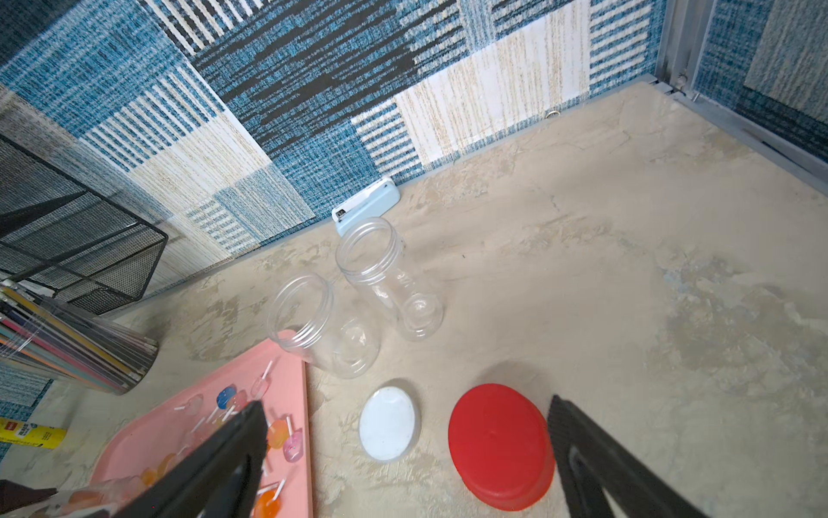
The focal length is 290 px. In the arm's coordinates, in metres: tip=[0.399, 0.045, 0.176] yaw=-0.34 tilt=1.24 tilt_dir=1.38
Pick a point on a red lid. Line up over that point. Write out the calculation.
Red lid: at (498, 443)
Going straight down, the gripper lands at: (494, 482)
Gap right in the picture ≈ 0.006 m
Gap up in the picture ≈ 0.019 m
Picture right, in the arm's axes = (cos(yaw), sin(yaw)) = (cos(-0.34), sin(-0.34)) = (0.943, -0.333)
Picture up, in the arm's axes = (-sin(yaw), cos(yaw)) = (0.333, 0.943)
Move = gap right × picture right + gap up × picture up = 0.006 × (0.943, -0.333) + 0.019 × (0.333, 0.943) = (0.012, 0.016) m
Target = tip + move = (0.399, 0.045) + (0.012, 0.016) = (0.411, 0.061) m
Distance to move = √(0.012² + 0.016²) = 0.02000 m
Lined up before moving (within 0.02 m)? 0.02000 ≥ 0.02, so no
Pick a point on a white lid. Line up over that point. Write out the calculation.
White lid: at (387, 423)
Going straight down, the gripper lands at: (494, 482)
Gap right in the picture ≈ -0.088 m
Gap up in the picture ≈ 0.044 m
Picture right, in the arm's axes = (cos(yaw), sin(yaw)) = (cos(-0.34), sin(-0.34)) = (0.943, -0.333)
Picture up, in the arm's axes = (-sin(yaw), cos(yaw)) = (0.333, 0.943)
Move = gap right × picture right + gap up × picture up = -0.088 × (0.943, -0.333) + 0.044 × (0.333, 0.943) = (-0.068, 0.071) m
Target = tip + move = (0.399, 0.045) + (-0.068, 0.071) = (0.331, 0.116) m
Distance to move = √((-0.068)² + 0.071²) = 0.098 m
Lined up before moving (within 0.02 m)? 0.098 ≥ 0.02, so no
